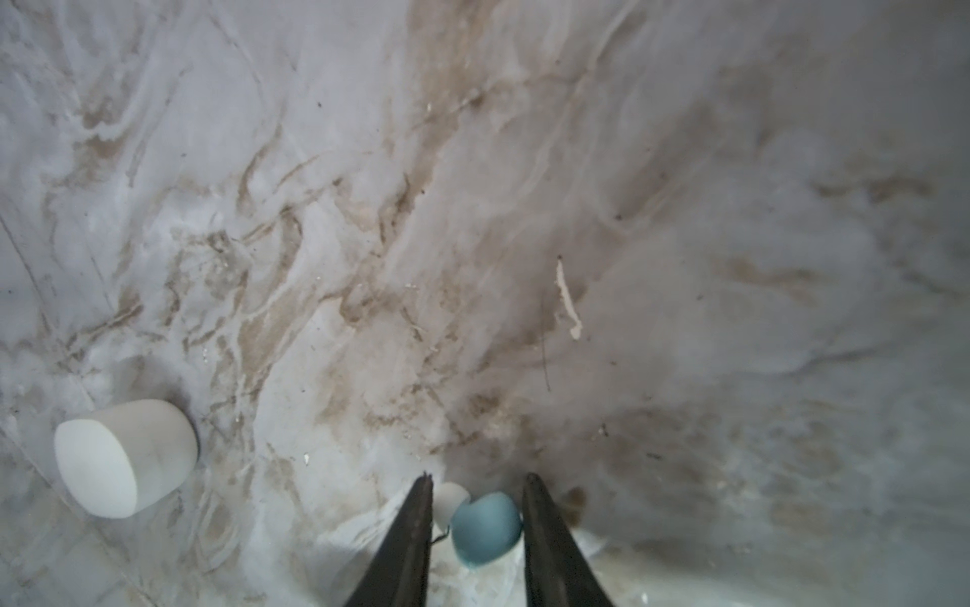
Input: please estimate depth for the thin white scrap near (561, 274)
I need it in centimeters.
Output: 8.4 cm.
Input: How big is the sideways gap from the hand to the thin white scrap near (561, 274), and which way in centimeters?
Output: Right by 2.0 cm.
